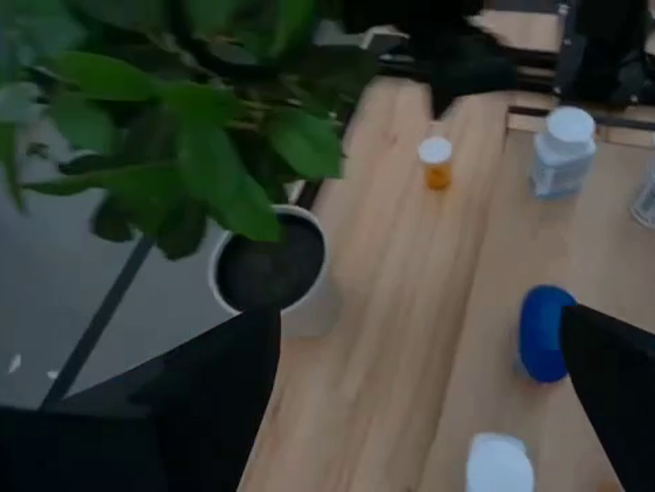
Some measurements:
Q1. To get the blue bottle seen at <542, 361> farther from the gripper, should someone slide it right or left in the camera image?
A1. right

Q2. If the image gets a direction arrow showing which way the white cap seen at <569, 131> must move to reach the gripper, does it point left or right?
A2. left

Q3. Trimming the image upward from its lower edge, which of the white cap seen at <569, 131> or the blue bottle seen at <542, 361> is the first to be trimmed off?
A3. the blue bottle

